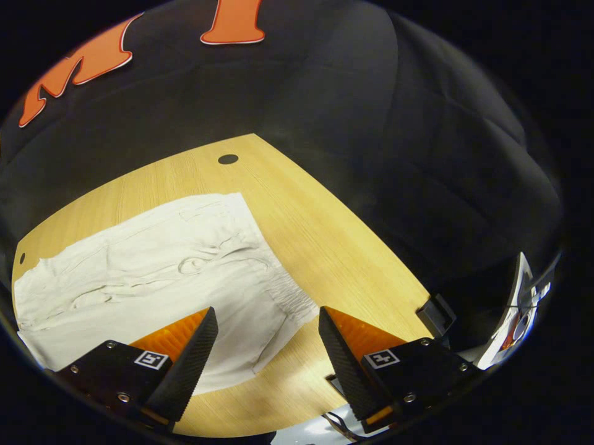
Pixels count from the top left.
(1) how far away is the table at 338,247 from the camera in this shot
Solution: 12.5 in
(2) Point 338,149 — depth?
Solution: 26.4 in
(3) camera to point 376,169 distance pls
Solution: 27.2 in
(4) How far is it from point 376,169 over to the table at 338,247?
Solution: 20.5 in
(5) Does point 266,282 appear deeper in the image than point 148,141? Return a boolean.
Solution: False
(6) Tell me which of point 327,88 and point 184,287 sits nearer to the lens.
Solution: Point 184,287
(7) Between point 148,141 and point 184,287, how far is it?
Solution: 16.1 in
